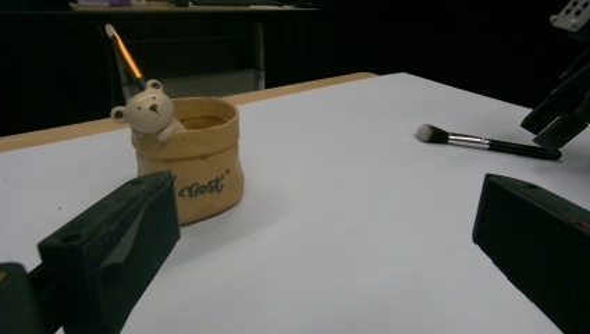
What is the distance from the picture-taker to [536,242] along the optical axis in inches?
2.71

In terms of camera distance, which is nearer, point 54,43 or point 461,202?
point 461,202

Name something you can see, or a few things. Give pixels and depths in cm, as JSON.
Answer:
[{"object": "pot", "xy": [191, 160], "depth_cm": 20.5}, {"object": "makeup brush", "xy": [486, 142], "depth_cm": 35.3}]

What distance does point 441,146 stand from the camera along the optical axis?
0.361 m

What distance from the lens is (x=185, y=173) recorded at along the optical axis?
20.8cm

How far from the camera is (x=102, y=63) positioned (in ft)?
4.873

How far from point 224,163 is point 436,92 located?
1.552 feet

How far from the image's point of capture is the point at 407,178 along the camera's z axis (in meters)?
0.299

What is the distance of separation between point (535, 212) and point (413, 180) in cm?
23.5

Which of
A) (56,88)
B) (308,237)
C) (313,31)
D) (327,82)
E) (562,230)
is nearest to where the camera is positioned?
(562,230)

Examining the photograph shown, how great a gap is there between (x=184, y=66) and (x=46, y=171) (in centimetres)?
155.3

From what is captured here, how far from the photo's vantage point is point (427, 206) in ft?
0.859

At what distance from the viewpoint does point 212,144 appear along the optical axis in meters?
0.209

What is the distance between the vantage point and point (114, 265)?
60mm

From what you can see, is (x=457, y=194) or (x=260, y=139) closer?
(x=457, y=194)

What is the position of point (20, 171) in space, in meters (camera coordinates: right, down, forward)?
(-0.262, 0.004, 0.285)

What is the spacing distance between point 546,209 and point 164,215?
9.2 centimetres

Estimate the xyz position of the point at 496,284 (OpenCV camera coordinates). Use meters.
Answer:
(0.130, 0.076, 0.195)
